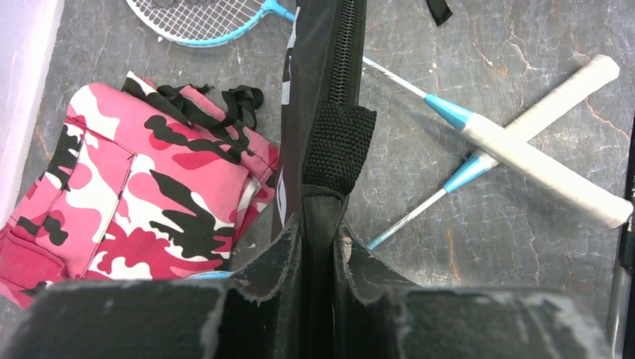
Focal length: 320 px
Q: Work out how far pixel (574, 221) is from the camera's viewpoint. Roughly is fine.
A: around 13 inches
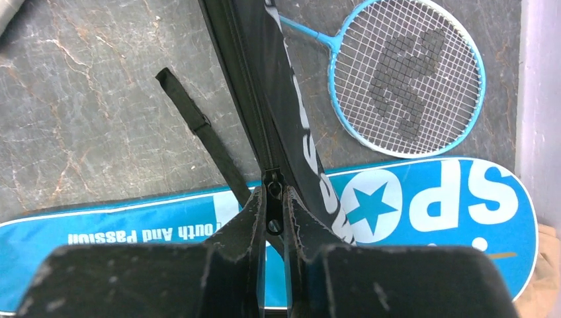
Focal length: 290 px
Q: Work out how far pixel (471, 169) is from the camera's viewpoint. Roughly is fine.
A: around 16 inches
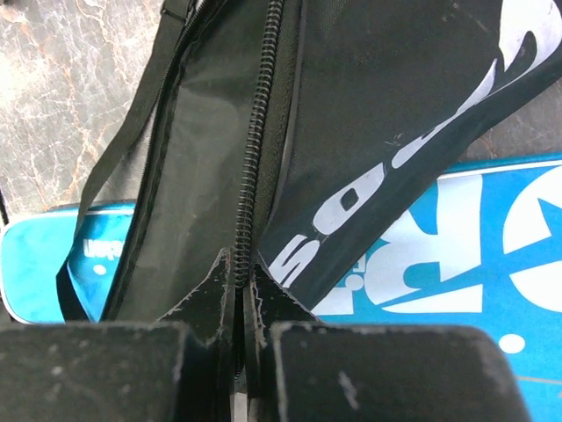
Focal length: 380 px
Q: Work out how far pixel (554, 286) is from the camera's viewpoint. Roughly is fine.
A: around 11 inches
